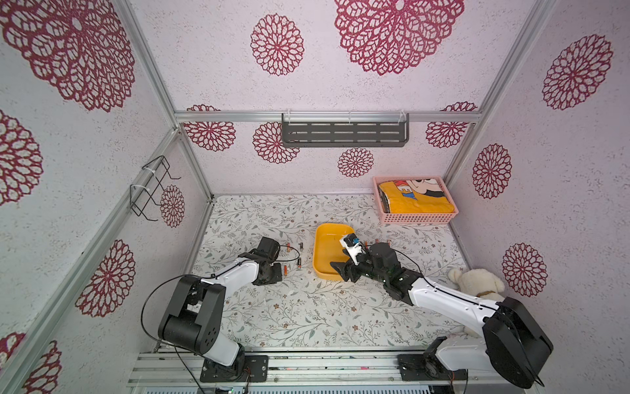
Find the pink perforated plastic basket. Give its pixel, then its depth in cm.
(401, 200), 109.0 cm
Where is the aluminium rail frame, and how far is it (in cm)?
(250, 371), 74.8 cm
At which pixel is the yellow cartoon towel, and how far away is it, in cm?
(416, 196), 113.8 cm
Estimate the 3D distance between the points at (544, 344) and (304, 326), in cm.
62.1
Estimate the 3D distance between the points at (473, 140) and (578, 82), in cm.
38.9
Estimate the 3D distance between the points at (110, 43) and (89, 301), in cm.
69.6
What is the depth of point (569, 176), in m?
0.65
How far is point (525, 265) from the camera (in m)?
0.79
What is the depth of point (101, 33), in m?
0.65
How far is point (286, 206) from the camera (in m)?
1.20
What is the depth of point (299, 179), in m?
1.23
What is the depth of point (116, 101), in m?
0.69
